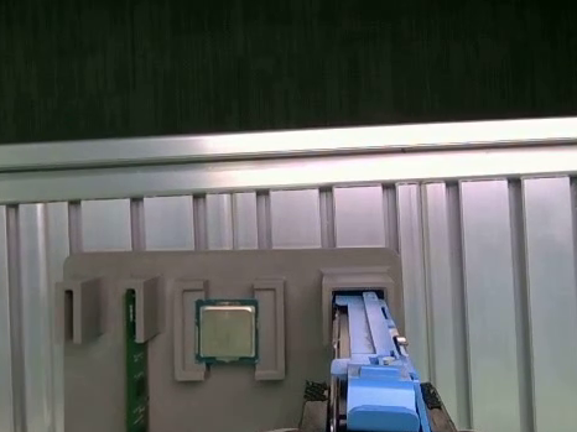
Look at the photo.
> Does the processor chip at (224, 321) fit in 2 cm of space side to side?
no
